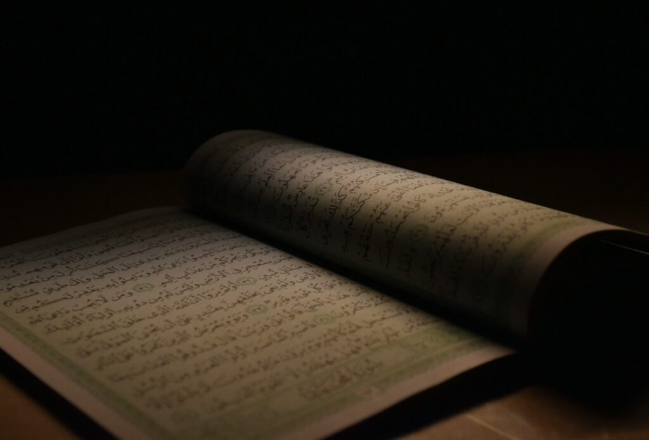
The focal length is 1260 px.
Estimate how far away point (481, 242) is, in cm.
48.7
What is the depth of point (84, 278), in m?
0.545
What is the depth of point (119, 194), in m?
0.684
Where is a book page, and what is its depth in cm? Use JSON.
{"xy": [387, 221], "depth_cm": 52.3}
